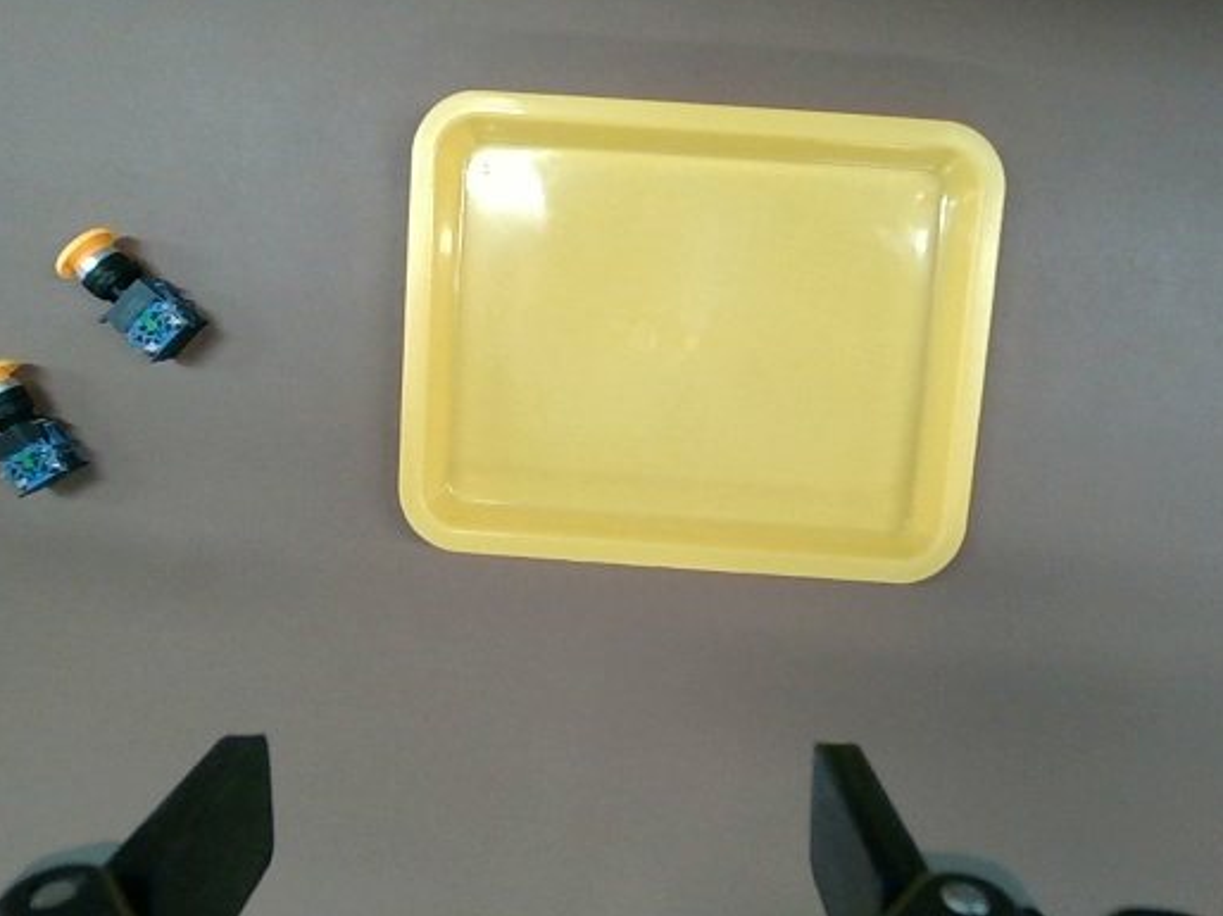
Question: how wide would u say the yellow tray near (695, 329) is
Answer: 33.6 cm.

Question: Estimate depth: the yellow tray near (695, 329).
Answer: 55.5 cm.

